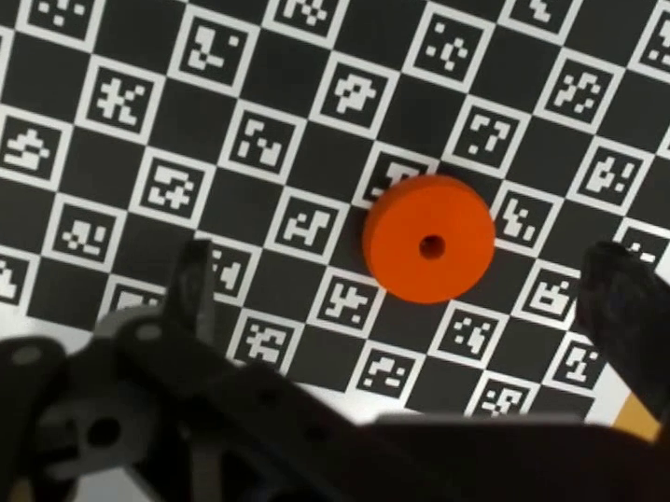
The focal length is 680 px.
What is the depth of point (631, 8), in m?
0.184
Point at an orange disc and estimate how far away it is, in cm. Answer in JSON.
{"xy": [430, 228], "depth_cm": 18.8}
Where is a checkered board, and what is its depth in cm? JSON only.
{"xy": [69, 48], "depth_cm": 17.7}
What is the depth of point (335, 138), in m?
0.190
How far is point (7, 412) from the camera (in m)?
0.094
